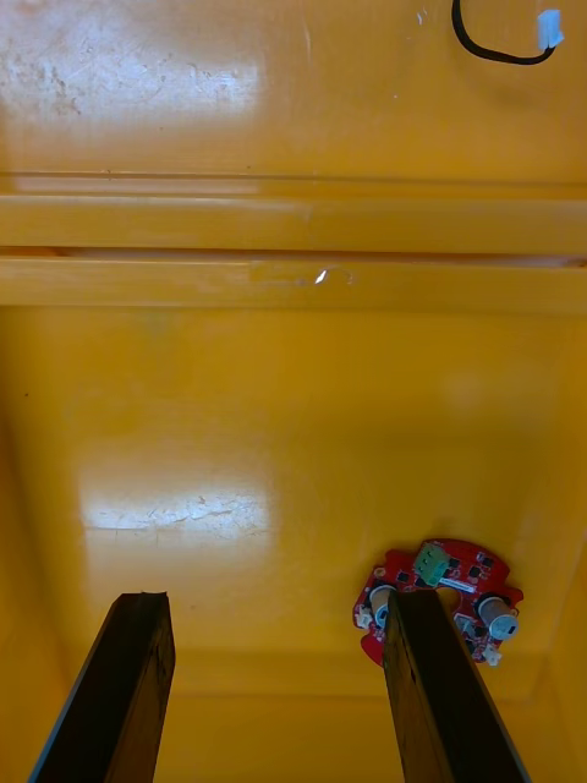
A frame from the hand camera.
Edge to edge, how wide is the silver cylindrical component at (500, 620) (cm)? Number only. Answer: 1.6
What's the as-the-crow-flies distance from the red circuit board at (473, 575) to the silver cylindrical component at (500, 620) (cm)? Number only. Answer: 2.5
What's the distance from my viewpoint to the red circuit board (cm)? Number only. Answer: 25.7
